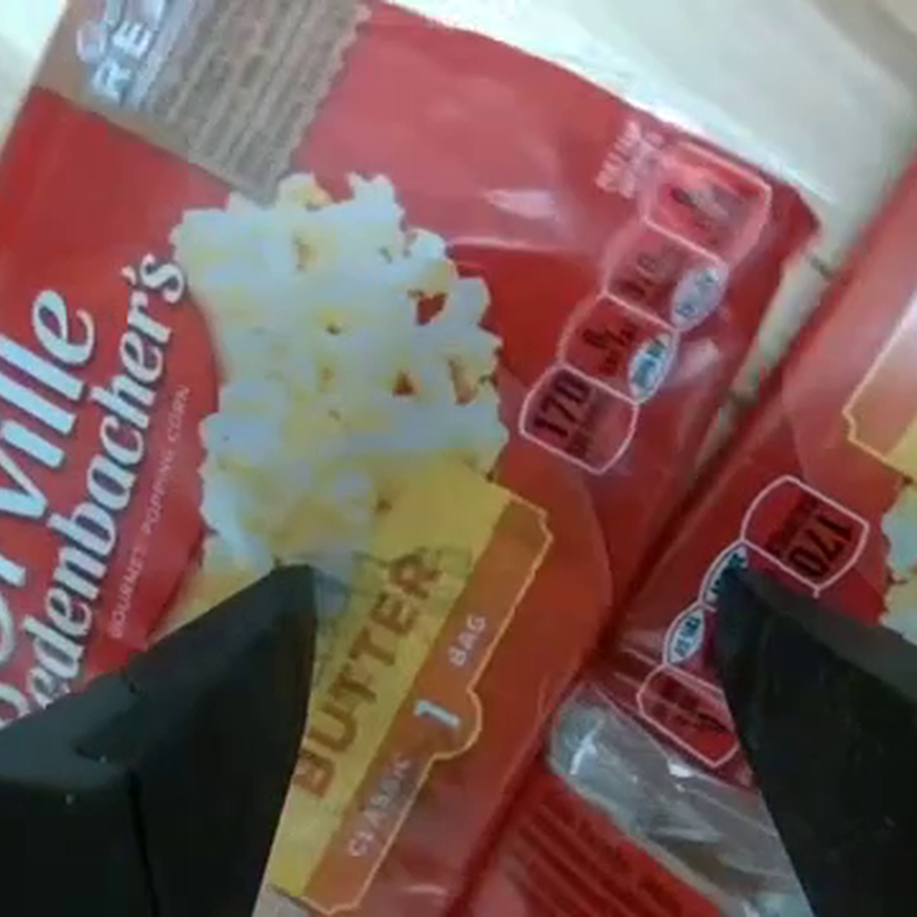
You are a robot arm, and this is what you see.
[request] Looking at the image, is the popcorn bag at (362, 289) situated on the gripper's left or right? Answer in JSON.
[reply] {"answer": "left"}
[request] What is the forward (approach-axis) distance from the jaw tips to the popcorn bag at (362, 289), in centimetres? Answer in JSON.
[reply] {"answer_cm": 2}
